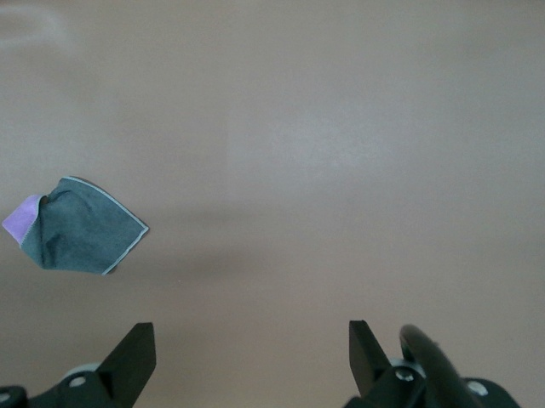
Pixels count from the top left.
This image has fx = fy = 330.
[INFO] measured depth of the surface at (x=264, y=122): 60.3 centimetres.
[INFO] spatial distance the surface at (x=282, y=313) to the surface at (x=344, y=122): 38.0 centimetres.
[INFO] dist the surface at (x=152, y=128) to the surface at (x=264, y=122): 20.6 centimetres.
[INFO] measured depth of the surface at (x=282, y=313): 63.7 centimetres.
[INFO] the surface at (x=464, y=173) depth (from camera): 61.6 centimetres.
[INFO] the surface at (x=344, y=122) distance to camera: 60.5 centimetres.
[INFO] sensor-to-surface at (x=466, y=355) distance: 65.0 centimetres.
